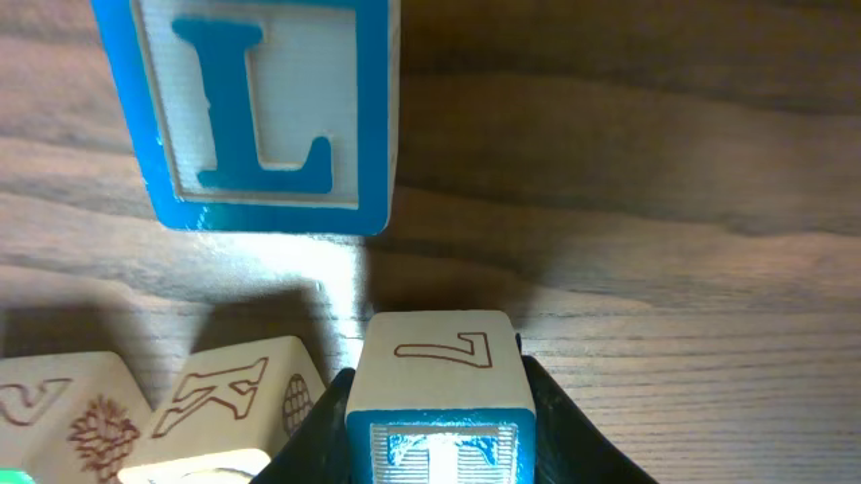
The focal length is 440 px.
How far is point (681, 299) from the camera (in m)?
0.10
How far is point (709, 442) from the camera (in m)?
0.13
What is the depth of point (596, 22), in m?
0.07
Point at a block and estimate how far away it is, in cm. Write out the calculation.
Pixel: (440, 409)
Edges: (350, 397), (530, 397)
Size in the image = 530 - 350 = 180 px
Actual size ≈ 3.0 cm
Distance = focal length * actual size / size in the image = 440 * 3.0 / 180 = 7.3 cm
